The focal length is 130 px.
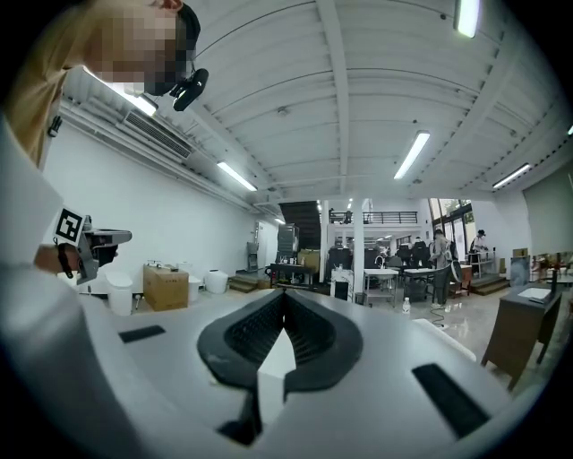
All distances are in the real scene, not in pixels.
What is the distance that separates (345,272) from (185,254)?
3.455 m

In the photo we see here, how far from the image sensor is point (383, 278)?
2.417 m

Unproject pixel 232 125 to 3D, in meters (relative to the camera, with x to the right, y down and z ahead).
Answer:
(-0.797, -1.434, 1.611)

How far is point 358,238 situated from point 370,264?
0.694m

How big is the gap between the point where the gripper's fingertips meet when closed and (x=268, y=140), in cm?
231.5

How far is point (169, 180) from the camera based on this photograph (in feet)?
7.393

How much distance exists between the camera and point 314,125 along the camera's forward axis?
159.1 cm

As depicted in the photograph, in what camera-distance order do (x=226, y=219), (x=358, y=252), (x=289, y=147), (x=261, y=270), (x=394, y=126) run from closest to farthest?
(x=394, y=126) < (x=289, y=147) < (x=358, y=252) < (x=226, y=219) < (x=261, y=270)

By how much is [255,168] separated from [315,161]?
1151mm

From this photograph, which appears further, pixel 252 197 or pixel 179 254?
pixel 252 197

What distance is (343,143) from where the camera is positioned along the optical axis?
170.6cm

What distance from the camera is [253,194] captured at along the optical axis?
3.983 metres

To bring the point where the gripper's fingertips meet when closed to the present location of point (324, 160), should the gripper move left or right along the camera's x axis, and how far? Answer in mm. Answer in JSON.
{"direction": "right", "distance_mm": 684}

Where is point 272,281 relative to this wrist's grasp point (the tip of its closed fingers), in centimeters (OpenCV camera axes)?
(-36.5, 135.3, 306.5)

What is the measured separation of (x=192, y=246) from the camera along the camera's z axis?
274.4cm

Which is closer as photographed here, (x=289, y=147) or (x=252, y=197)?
(x=289, y=147)

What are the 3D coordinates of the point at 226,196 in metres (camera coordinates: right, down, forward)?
(-1.589, -0.732, 3.331)

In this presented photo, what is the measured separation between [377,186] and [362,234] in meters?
1.286

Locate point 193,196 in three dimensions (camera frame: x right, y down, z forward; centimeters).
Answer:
(-224.4, -66.9, 282.8)

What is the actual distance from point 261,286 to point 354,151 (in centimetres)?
381.3

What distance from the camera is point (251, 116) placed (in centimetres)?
148.4

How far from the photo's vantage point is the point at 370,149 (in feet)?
6.108

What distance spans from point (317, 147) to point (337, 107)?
2.772 feet

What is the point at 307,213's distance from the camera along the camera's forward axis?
4331 mm

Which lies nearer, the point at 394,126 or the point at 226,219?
the point at 394,126

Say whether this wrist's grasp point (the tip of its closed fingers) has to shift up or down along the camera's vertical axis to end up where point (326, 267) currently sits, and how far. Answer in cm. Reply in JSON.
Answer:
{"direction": "down", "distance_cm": 106.7}

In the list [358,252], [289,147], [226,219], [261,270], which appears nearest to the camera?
[289,147]
